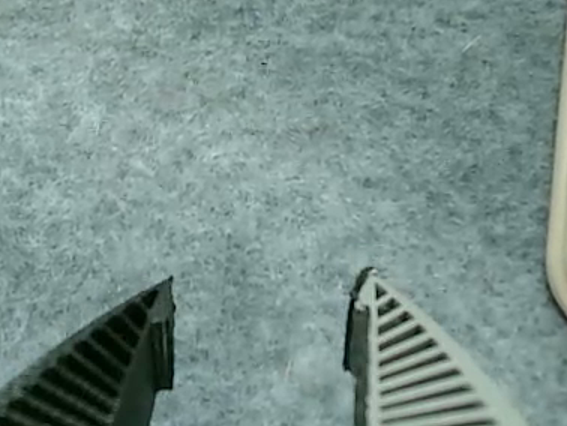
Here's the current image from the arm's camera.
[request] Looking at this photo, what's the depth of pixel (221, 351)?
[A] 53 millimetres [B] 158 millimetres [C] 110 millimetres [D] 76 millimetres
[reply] [B]
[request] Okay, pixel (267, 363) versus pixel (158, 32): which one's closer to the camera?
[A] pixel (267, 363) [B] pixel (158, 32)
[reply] [A]
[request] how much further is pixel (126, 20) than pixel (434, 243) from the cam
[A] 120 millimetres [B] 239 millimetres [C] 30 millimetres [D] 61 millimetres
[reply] [C]
